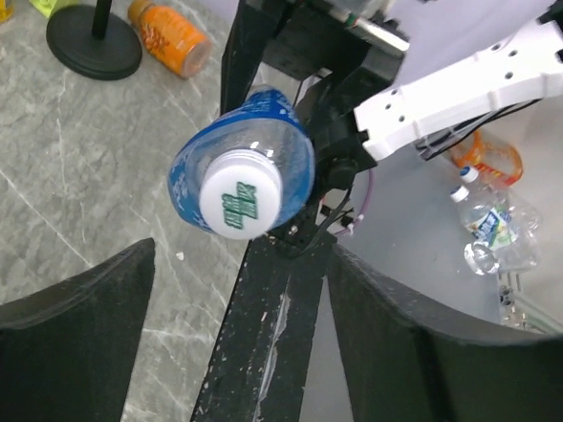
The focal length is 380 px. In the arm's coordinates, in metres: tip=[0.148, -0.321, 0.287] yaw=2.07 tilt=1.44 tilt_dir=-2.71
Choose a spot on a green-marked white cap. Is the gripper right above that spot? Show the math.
Green-marked white cap: pixel (240, 197)
Where the gripper would land: (241, 250)
Offset right in the image ≈ -0.011 m
Offset up in the image ≈ 0.008 m
Image right, in the arm's axes = (cos(yaw), sin(yaw)) = (cos(2.07), sin(2.07)) = (-0.479, 0.878)
Image up, in the arm's axes = (-sin(yaw), cos(yaw)) = (-0.878, -0.479)
Move = offset right × image right + offset up × image up = -0.011 × (-0.479, 0.878) + 0.008 × (-0.878, -0.479) = (-0.002, -0.013) m
Target = tip + move = (0.148, -0.321) + (-0.002, -0.013) = (0.146, -0.334) m
Length of the move = √((-0.002)² + (-0.013)²) = 0.013 m
Lined up (within 0.02 m)? 0.013 < 0.02, so yes
